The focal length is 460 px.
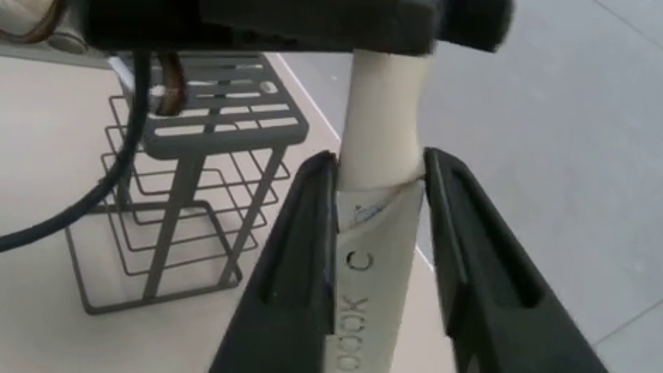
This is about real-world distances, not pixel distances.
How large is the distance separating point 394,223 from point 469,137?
0.56 m

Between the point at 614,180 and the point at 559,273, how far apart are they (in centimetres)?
12.7

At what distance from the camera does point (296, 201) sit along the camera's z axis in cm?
10.1

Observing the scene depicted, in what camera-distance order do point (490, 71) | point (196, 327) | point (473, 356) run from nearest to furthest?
point (473, 356), point (196, 327), point (490, 71)

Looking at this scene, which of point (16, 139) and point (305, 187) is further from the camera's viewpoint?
point (16, 139)

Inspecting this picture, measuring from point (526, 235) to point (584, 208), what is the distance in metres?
0.08

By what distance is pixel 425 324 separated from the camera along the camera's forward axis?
63.4cm

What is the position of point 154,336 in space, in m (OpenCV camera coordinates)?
(-0.163, 0.139, 0.434)

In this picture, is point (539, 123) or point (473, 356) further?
point (539, 123)

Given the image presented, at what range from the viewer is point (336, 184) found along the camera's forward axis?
4.43 inches

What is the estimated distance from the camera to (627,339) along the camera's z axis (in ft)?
1.63

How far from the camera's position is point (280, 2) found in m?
0.10

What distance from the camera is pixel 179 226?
1.770 ft

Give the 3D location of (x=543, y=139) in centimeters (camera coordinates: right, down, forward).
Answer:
(26.2, -5.9, 56.1)

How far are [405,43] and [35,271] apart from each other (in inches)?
17.79

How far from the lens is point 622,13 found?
0.49 metres

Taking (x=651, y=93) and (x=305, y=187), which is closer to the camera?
(x=305, y=187)

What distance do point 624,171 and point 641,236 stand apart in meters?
0.07

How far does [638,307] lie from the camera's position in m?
0.49

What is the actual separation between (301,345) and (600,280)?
0.55 meters

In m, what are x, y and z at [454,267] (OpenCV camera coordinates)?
(0.022, 0.015, 0.084)

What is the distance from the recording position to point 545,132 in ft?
1.84

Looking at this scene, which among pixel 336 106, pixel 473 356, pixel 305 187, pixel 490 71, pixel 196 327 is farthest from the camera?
pixel 336 106
